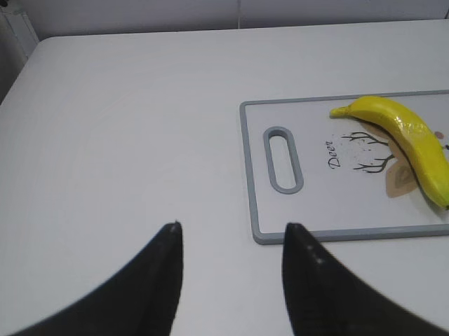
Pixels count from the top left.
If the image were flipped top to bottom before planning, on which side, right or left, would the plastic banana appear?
Right
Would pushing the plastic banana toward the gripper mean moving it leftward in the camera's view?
Yes
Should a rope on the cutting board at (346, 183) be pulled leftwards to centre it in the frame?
Yes
